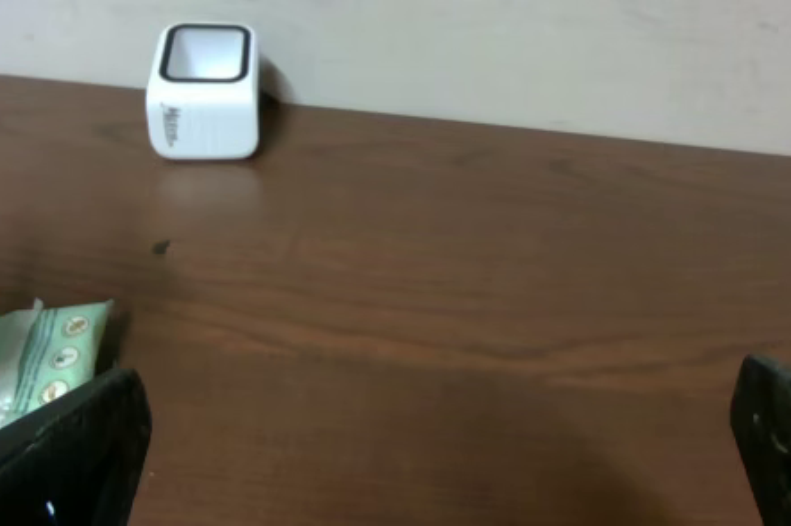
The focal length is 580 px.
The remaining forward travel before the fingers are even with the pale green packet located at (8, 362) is 139 millimetres.
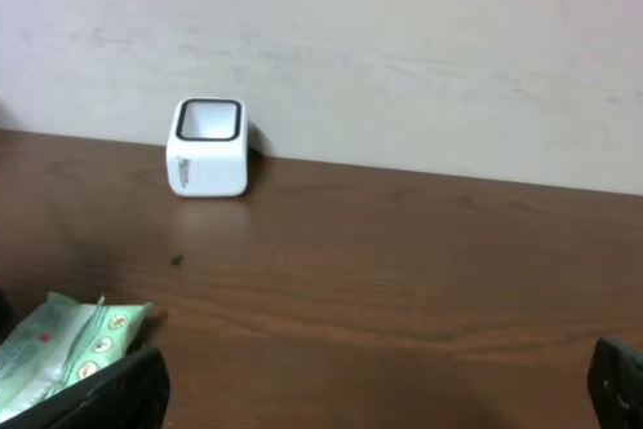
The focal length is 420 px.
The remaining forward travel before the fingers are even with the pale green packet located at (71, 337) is 142 millimetres.
